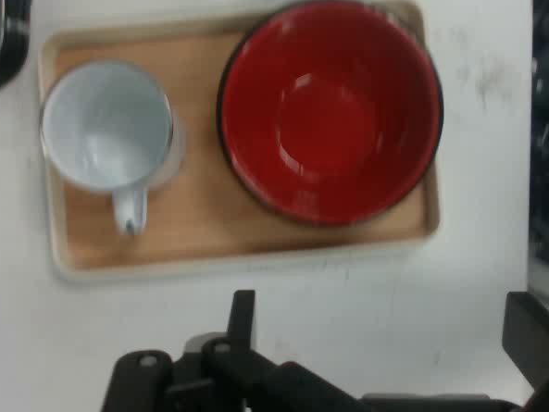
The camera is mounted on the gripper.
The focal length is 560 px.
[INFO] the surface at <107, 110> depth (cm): 39.9
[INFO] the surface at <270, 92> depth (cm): 41.8
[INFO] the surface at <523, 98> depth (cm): 43.5
